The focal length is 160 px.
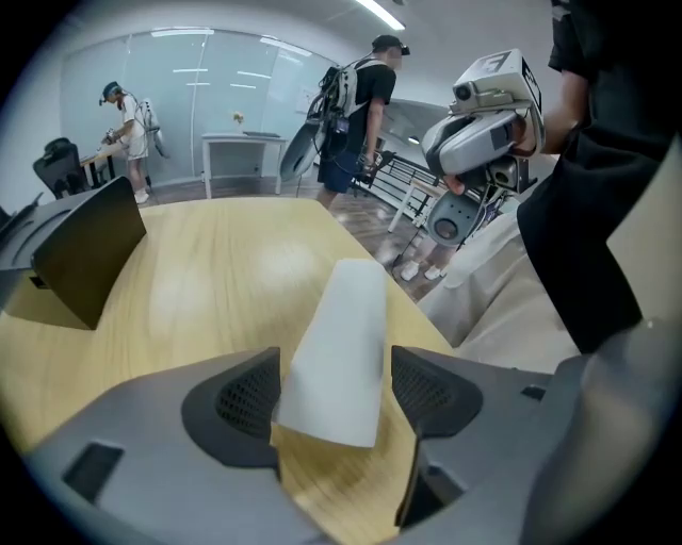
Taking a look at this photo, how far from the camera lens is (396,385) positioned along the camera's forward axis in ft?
0.274

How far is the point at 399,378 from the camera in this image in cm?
8.2

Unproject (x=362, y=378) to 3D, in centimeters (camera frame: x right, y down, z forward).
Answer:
(1.3, 6.4, 8.5)

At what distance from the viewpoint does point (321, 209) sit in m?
0.326

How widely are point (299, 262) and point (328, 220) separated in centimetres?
13.4

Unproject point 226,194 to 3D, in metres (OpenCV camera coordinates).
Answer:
(-1.623, -1.097, 1.906)

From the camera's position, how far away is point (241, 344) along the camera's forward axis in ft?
0.359

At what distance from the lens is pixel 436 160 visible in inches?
4.04

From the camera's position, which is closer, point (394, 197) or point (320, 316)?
point (320, 316)

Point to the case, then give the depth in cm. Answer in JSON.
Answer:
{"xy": [341, 335], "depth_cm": 10.1}

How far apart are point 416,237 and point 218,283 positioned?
9.298 ft

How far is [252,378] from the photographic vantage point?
2.26 inches

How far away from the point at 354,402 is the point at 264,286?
0.422ft

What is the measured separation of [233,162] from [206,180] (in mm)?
934

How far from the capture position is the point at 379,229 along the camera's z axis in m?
2.321

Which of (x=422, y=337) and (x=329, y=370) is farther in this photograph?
(x=422, y=337)

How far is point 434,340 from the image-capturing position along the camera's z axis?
16.6cm

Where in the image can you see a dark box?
[84,249]

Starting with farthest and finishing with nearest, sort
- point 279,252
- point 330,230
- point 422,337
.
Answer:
point 330,230 > point 279,252 > point 422,337
